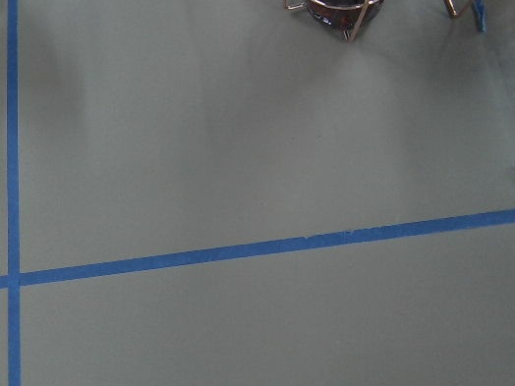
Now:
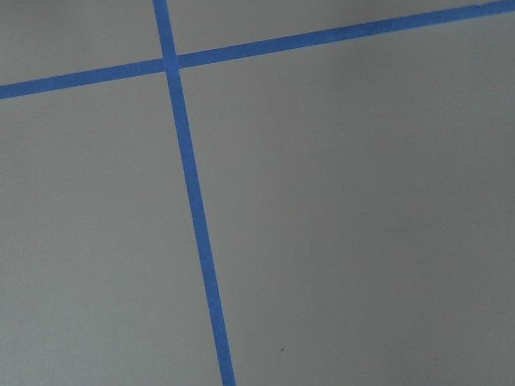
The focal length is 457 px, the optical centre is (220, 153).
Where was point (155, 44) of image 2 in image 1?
[3, 262]
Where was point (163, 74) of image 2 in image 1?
[5, 290]
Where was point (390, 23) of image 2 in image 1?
[217, 251]
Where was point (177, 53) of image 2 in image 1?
[20, 271]
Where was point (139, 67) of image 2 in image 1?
out of view
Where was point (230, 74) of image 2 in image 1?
[64, 293]
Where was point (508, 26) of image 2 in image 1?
[336, 259]
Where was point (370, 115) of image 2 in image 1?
[193, 345]
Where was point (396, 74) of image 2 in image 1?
[221, 303]
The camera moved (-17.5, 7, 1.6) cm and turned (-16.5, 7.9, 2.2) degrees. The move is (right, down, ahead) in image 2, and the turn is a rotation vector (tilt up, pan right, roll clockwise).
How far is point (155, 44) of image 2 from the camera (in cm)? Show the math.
Match in image 1: (3, 262)
Lens distortion: small
Corrected for the turn = (3, 262) rotated by (16.5, -7.9, -2.2) degrees = (-70, 141)
Shift in x = -70 − 155 = -225 px
Pixels from centre = -70 − 220 = -290 px
Depth = (focal length × move right − pixels from centre × move ahead) ÷ shift = (457 × (-17.5) − (-290) × 1.6) ÷ (-225) = (-7997.5 − (-464)) ÷ (-225) = -7533.5 ÷ (-225) = 33.5 cm
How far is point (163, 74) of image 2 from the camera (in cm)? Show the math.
Match in image 1: (5, 290)
Lens distortion: small
Corrected for the turn = (5, 290) rotated by (16.5, -7.9, -2.2) degrees = (-62, 169)
Shift in x = -62 − 163 = -225 px
Pixels from centre = -62 − 220 = -282 px
Depth = (focal length × move right − pixels from centre × move ahead) ÷ shift = (457 × (-17.5) − (-282) × 1.6) ÷ (-225) = (-7997.5 − (-451.2)) ÷ (-225) = -7546.3 ÷ (-225) = 33.5 cm
